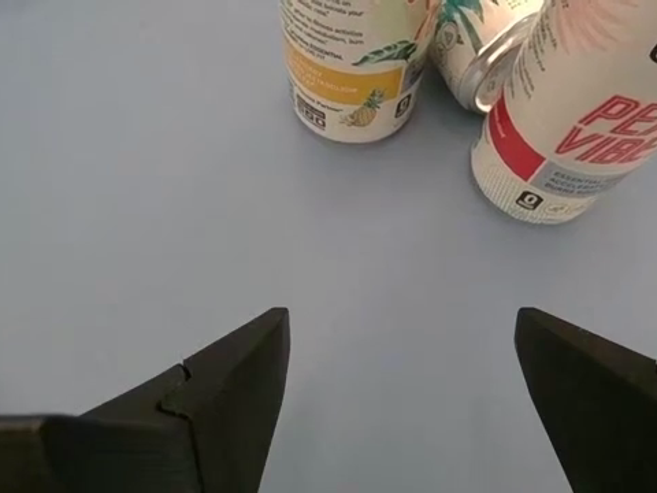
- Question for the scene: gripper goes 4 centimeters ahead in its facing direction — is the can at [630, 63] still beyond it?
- no
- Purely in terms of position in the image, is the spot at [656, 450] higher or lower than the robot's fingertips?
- In the image, the spot at [656, 450] appears lower than the robot's fingertips.
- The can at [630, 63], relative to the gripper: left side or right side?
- Easy: right.
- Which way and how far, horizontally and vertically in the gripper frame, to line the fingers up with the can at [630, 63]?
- The gripper should go 5.5 centimeters right and 6.2 centimeters up.
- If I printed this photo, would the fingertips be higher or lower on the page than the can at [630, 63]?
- The fingertips are lower in the photo.
